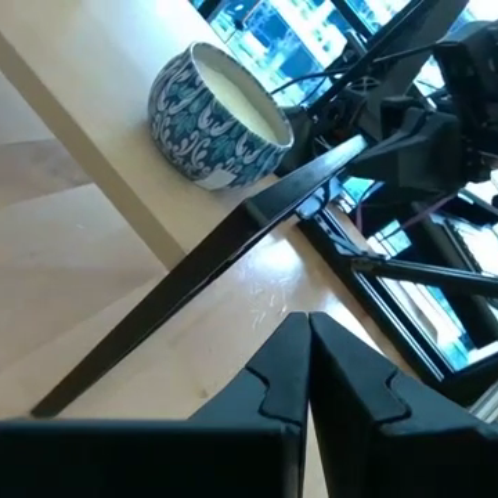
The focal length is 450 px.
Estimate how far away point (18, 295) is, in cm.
26.6
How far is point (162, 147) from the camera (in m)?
0.177
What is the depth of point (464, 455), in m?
0.037
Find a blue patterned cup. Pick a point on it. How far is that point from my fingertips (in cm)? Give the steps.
Where the fingertips would meet: at (304, 331), depth ≈ 11.0 cm
Blue patterned cup: at (220, 125), depth ≈ 16.3 cm
Ahead = object depth − fingertip depth = 16.3 − 11.0 = 5.3 cm
Right of the fingertips ≈ -2.6 cm
Down from the fingertips ≈ -6.6 cm
Straight-line distance = √(ahead² + right² + down²) = √(5.3² + (-2.6)² + (-6.6)²) = 8.9 cm
